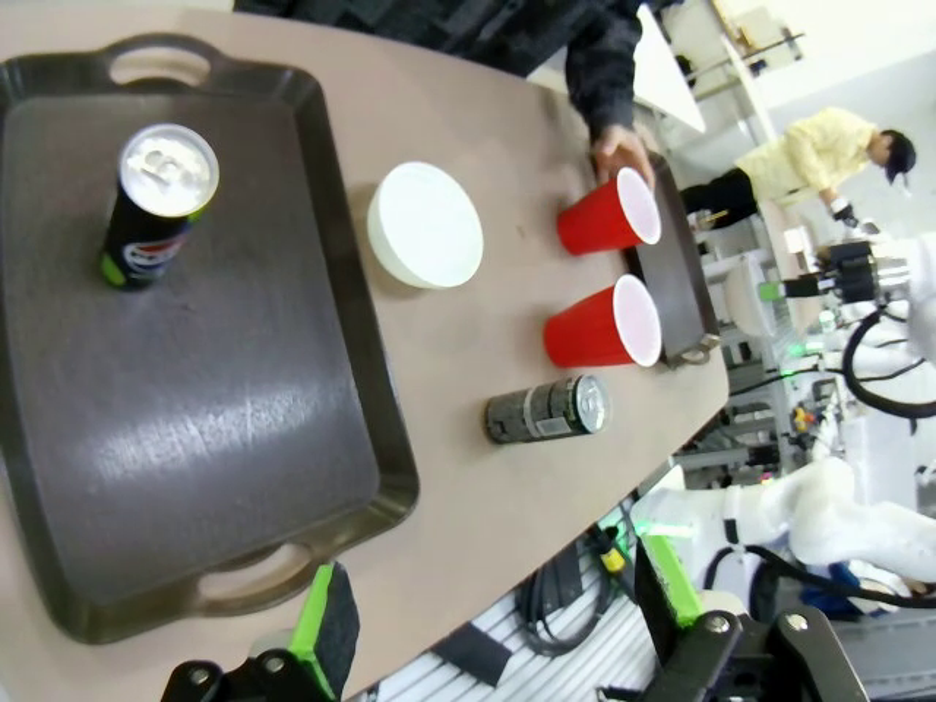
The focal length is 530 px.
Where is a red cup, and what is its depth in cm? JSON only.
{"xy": [616, 218], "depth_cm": 59.6}
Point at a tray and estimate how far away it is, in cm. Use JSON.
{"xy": [206, 420], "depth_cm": 32.1}
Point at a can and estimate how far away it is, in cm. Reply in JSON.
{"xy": [167, 171], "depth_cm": 21.6}
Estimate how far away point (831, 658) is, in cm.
7.2
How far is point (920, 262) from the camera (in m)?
0.52
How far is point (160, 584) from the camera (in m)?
0.27
